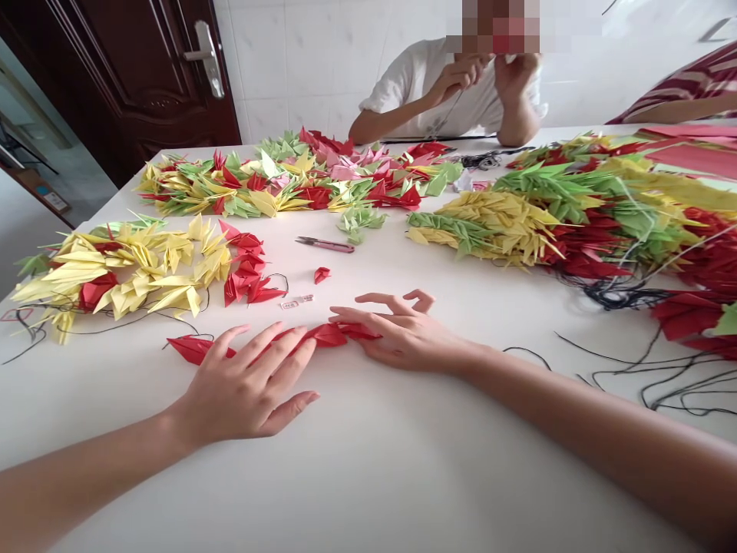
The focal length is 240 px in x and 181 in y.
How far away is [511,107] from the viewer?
74.7 centimetres

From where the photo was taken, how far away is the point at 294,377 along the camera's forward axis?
19.9cm

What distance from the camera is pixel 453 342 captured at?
282 mm

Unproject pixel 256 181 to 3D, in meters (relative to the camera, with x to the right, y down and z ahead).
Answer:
(-0.227, -0.265, 0.465)

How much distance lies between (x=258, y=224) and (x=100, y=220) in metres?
0.379

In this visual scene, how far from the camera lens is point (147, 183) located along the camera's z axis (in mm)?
436

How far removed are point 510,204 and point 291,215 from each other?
1.112 feet

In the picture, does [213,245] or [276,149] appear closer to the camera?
[213,245]

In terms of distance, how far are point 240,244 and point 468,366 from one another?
352 millimetres

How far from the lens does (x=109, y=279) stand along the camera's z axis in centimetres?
26.3

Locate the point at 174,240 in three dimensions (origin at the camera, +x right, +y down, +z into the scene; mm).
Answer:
(-310, -80, 322)

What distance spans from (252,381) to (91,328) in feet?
0.868

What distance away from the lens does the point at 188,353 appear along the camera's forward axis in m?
0.218

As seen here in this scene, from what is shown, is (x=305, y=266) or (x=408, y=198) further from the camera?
(x=408, y=198)

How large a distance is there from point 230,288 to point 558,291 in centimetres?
45.7

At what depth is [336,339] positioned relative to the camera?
10.85 inches

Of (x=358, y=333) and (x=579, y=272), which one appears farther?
(x=579, y=272)

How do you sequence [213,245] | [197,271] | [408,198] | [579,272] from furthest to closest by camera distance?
[408,198] > [579,272] > [213,245] > [197,271]

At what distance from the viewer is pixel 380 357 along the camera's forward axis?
282 mm

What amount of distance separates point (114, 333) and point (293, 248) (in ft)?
1.012

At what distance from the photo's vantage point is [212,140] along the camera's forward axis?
122.2 centimetres

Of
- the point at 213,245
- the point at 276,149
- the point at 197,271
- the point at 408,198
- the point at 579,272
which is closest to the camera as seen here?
the point at 197,271

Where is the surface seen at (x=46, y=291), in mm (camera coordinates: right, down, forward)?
(-396, 26, 194)
